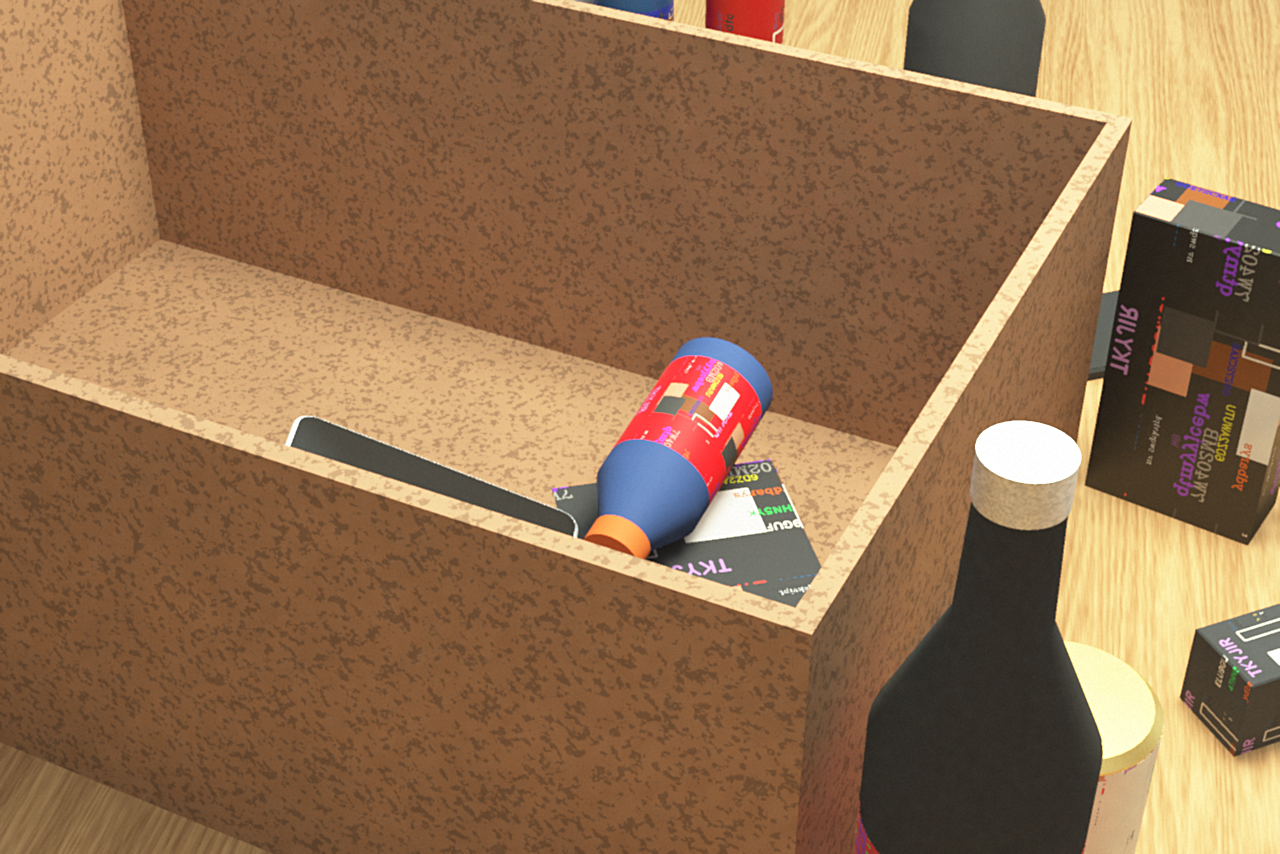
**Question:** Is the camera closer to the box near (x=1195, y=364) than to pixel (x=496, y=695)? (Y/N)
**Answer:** N

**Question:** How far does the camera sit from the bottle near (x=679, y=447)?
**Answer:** about 37.0 inches

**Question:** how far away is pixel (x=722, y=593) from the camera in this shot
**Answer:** about 25.1 inches

